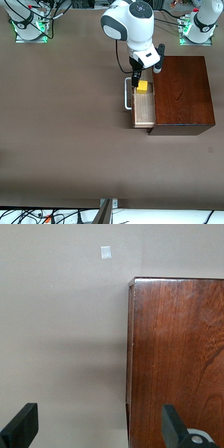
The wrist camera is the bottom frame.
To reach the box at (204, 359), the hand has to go right.
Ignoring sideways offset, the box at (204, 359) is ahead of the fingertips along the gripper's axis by 20.0 centimetres.
